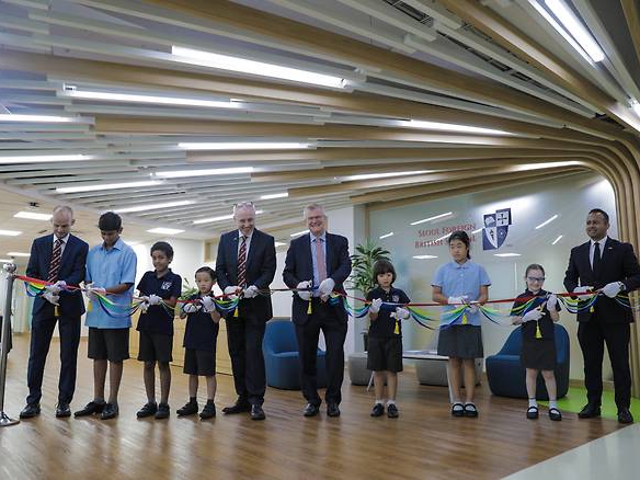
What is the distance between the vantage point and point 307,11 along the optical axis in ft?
11.3

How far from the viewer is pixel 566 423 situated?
13.5ft

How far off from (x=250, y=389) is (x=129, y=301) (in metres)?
1.16

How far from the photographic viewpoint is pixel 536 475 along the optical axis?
272 centimetres

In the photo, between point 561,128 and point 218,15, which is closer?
point 218,15

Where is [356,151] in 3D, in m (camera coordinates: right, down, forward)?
(0.46, -1.12, 6.75)

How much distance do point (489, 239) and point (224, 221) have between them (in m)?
6.17

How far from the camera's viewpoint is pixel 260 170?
7.59 meters

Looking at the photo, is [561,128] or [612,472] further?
[561,128]

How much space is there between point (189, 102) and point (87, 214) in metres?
6.38

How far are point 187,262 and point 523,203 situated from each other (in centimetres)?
929

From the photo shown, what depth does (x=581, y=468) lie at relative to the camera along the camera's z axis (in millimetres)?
2868

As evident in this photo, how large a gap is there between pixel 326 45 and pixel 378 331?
2.28 meters

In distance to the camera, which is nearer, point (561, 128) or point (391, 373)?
point (391, 373)

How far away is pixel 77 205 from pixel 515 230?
759 centimetres

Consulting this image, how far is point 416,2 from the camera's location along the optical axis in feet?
11.2

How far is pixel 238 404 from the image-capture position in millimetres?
4268

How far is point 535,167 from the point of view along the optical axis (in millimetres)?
7069

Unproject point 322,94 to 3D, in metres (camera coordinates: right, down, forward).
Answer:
(0.02, -1.34, 4.89)

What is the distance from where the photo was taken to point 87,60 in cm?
430

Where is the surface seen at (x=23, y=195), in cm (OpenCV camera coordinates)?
(-491, -73, 869)

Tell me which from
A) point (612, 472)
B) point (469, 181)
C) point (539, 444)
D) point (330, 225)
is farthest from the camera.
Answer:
point (330, 225)

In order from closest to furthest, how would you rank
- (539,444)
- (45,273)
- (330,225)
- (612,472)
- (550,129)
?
(612,472)
(539,444)
(45,273)
(550,129)
(330,225)
